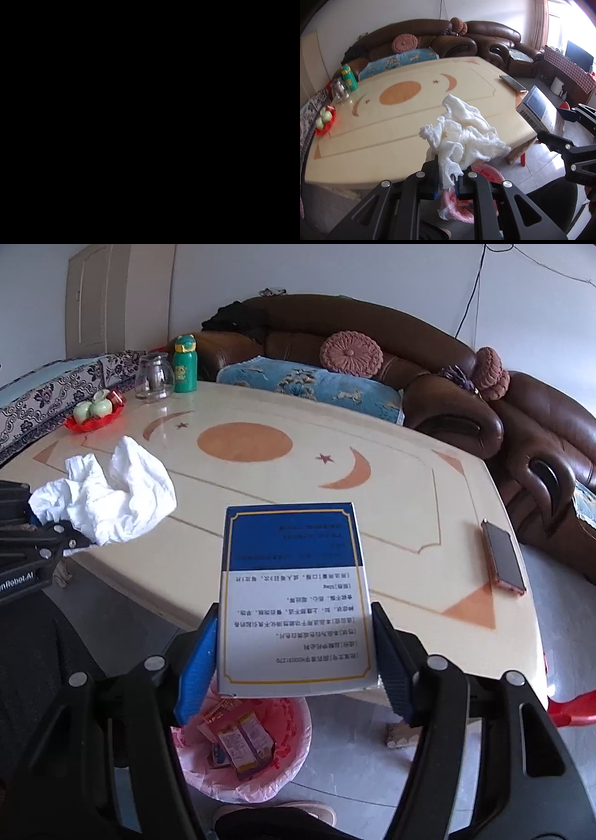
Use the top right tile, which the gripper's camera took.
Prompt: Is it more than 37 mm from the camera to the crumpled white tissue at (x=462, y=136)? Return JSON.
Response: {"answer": true}

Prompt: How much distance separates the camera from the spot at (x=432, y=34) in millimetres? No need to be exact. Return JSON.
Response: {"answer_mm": 1276}

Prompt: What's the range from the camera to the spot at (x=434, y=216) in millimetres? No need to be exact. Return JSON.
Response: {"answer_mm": 498}

